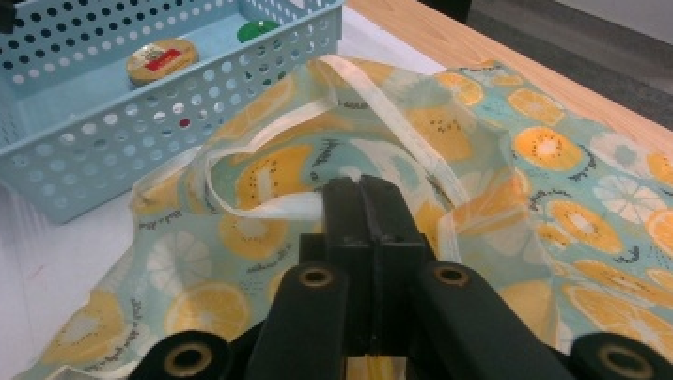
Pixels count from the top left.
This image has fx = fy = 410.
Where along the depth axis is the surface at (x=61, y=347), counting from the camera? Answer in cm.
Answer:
~22.2 centimeters.
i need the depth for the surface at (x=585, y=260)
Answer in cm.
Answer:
~26.2 centimeters.
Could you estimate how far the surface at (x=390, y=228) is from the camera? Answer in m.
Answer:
~0.086 meters.
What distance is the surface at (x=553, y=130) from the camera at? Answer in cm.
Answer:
~32.8 centimeters.
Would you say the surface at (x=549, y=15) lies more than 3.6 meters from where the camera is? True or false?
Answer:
False.
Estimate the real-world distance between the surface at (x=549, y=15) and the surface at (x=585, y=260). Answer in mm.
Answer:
~1701 millimeters.
